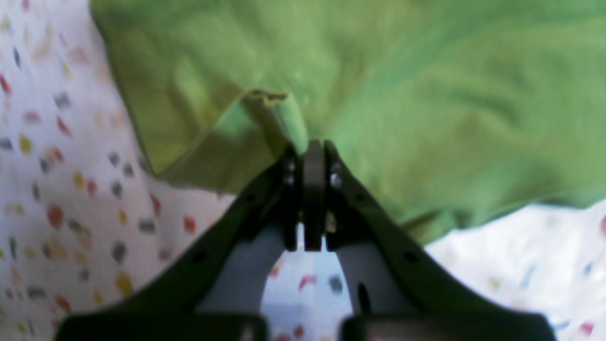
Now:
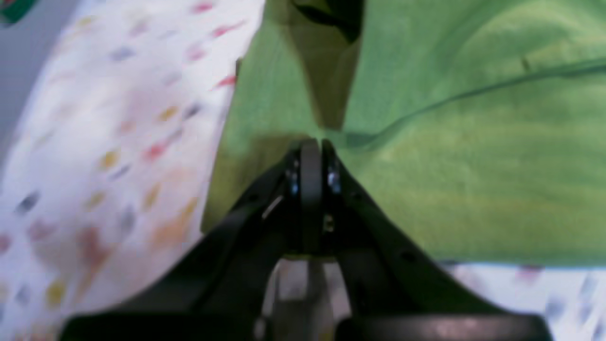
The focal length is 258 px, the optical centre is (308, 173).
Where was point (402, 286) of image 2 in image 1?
on the gripper
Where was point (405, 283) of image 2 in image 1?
on the gripper
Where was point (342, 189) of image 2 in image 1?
on the gripper
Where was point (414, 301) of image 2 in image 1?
on the gripper
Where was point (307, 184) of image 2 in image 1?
moved
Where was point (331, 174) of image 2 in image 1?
on the gripper
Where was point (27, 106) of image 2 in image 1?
out of view
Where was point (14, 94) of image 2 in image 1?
out of view
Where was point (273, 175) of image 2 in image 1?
on the gripper
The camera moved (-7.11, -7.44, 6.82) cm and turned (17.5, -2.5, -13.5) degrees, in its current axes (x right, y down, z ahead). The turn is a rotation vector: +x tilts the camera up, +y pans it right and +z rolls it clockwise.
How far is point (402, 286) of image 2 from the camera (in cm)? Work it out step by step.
Same point in image 1: it moves with the camera, so can't triangulate
Estimated depth: about 5.5 cm
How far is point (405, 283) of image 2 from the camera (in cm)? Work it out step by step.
Same point in image 1: it moves with the camera, so can't triangulate
Estimated depth: about 5.6 cm
